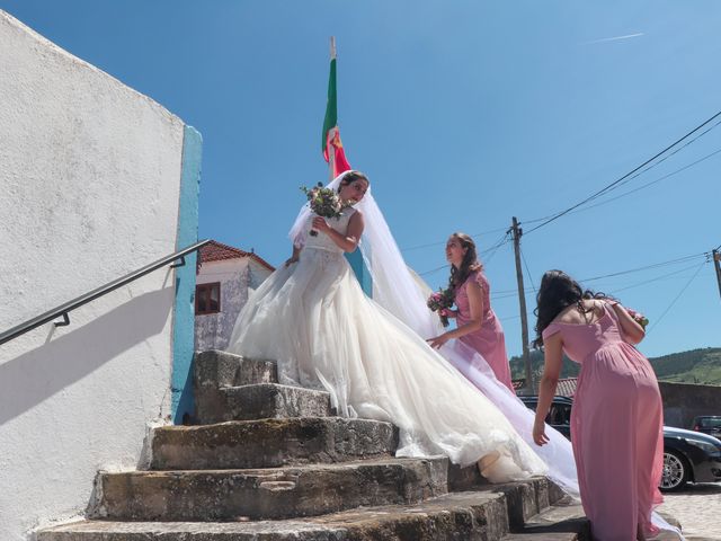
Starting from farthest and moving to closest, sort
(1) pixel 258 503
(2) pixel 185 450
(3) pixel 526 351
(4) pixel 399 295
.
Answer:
(3) pixel 526 351
(4) pixel 399 295
(2) pixel 185 450
(1) pixel 258 503

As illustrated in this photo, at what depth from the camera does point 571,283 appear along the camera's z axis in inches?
155

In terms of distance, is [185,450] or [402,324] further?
[402,324]

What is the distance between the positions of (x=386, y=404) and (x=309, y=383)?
1.76 ft

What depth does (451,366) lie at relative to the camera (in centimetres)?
463

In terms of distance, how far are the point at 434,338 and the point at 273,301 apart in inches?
61.4

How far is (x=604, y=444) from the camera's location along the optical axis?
3.47m

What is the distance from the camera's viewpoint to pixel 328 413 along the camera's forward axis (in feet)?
13.4

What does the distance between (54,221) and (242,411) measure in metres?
1.55

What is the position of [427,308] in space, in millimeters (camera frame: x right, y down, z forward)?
(600, 338, 5695)

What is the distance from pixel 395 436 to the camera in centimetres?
396

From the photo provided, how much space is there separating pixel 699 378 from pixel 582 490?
76.9 metres

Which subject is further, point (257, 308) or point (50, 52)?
point (257, 308)

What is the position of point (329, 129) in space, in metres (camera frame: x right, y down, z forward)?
(-0.42, -1.91, 8.59)

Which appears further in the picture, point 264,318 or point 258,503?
point 264,318

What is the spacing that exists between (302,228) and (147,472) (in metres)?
2.36

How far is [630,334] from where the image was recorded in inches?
151

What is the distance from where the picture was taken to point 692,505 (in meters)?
7.32

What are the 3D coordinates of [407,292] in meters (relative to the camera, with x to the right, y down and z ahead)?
(0.42, 0.20, 5.68)

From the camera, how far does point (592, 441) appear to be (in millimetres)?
3520

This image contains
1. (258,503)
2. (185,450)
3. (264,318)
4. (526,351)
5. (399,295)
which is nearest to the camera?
(258,503)

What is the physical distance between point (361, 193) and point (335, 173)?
7.76ft

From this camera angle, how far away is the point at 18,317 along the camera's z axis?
329 cm
